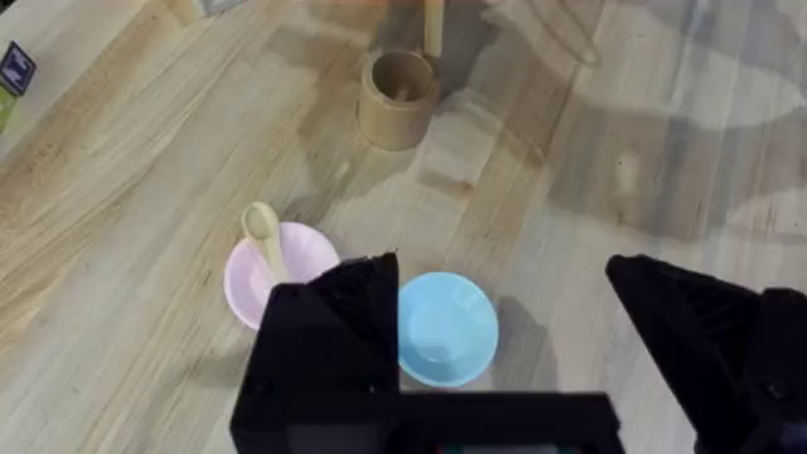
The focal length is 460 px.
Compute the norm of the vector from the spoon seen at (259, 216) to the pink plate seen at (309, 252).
~0.043 meters

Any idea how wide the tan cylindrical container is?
~0.054 meters

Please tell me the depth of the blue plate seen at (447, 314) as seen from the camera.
~0.329 meters

